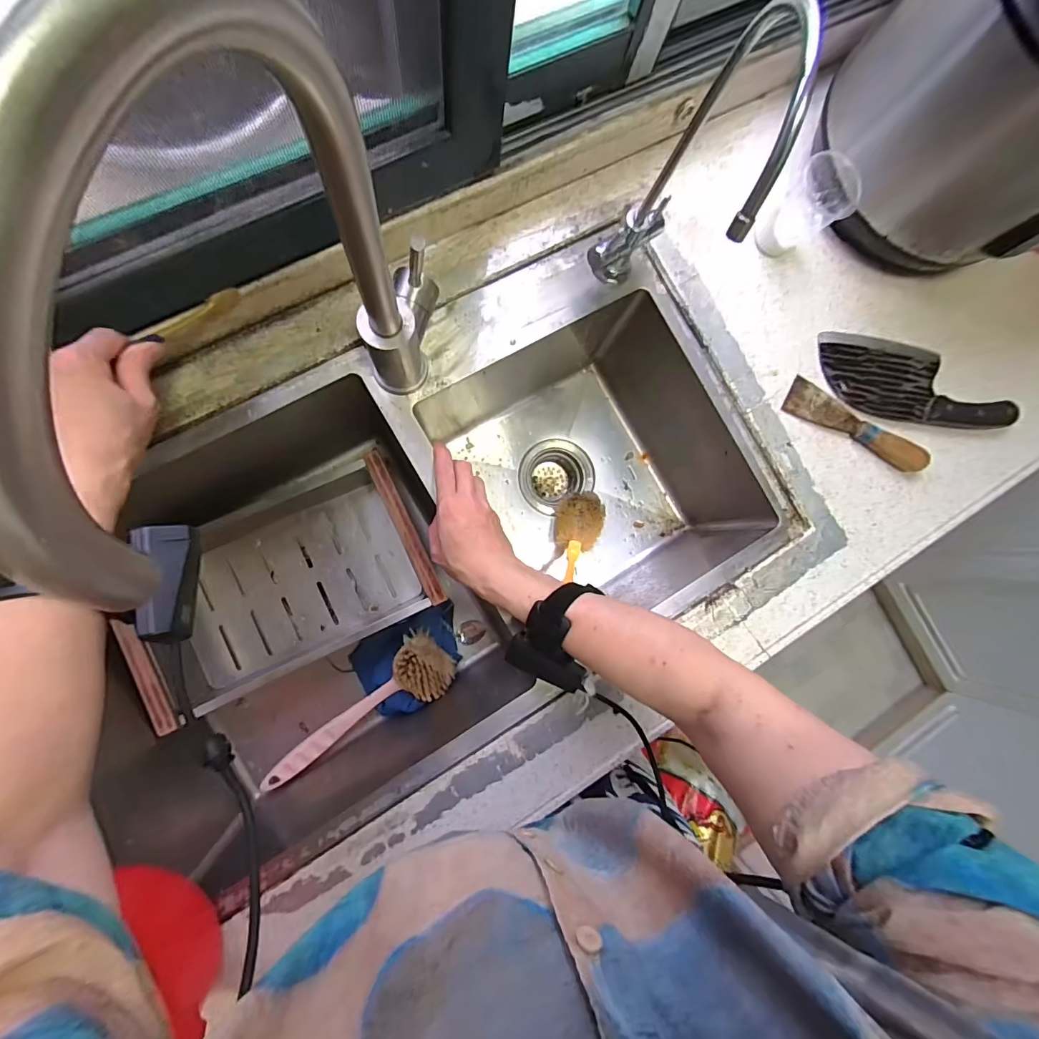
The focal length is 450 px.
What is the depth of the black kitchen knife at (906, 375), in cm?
53.9
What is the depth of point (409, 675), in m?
0.543
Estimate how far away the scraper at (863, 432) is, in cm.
52.0
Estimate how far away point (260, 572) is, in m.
0.516
